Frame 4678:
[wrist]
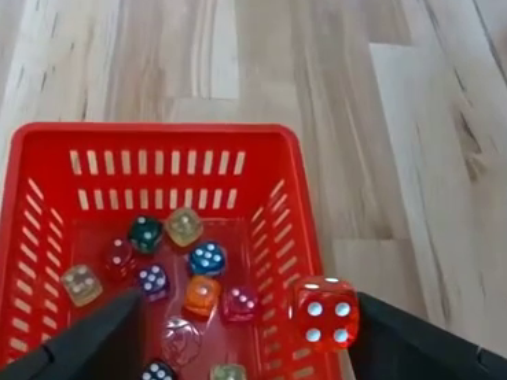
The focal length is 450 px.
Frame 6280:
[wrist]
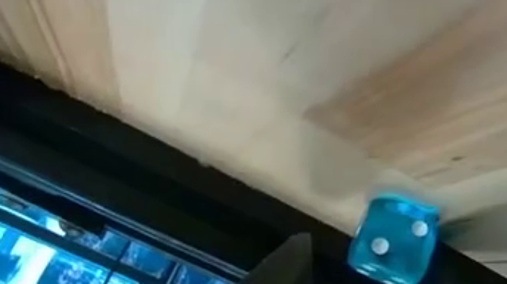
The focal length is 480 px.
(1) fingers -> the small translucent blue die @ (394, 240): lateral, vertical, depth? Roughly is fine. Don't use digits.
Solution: right: three millimetres, then up: fourteen millimetres, then back: seventeen millimetres
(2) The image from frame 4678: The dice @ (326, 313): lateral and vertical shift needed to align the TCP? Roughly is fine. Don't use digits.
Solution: right: sixteen millimetres, then up: seven millimetres
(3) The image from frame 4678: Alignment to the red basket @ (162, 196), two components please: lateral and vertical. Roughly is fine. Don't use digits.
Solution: left: thirty-one millimetres, then up: three millimetres
